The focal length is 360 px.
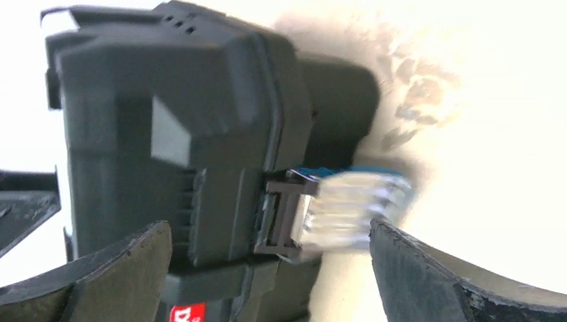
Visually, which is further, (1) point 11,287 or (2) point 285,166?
(2) point 285,166

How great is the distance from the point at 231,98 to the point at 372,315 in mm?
216

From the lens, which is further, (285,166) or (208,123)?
(285,166)

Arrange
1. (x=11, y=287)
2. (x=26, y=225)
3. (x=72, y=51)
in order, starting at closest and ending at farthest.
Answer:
1. (x=11, y=287)
2. (x=72, y=51)
3. (x=26, y=225)

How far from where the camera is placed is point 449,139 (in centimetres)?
22.7

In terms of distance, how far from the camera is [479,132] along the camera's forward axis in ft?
0.694

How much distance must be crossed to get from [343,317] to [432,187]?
6.12 inches

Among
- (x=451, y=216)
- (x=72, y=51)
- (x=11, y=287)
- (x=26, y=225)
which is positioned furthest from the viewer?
(x=26, y=225)

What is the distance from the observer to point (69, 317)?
7.2 centimetres

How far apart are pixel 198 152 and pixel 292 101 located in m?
0.057

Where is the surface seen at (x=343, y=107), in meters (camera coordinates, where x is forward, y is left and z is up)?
(0.258, -0.043, 0.038)

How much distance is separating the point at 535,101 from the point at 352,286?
7.80 inches

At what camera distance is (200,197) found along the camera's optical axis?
0.197 m

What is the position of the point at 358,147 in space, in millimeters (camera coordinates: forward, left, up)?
(292, -61, 11)

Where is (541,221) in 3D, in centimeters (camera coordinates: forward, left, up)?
(18.8, -13.4, -3.2)

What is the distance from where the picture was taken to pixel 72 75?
0.547 ft

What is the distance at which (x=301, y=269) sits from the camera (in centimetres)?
32.2

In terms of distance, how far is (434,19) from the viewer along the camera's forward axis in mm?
229

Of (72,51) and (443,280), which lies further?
(72,51)

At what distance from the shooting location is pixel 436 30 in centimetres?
22.9

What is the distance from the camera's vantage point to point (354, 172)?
0.755 feet

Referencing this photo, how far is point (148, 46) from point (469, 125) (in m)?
0.187

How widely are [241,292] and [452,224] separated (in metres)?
0.146
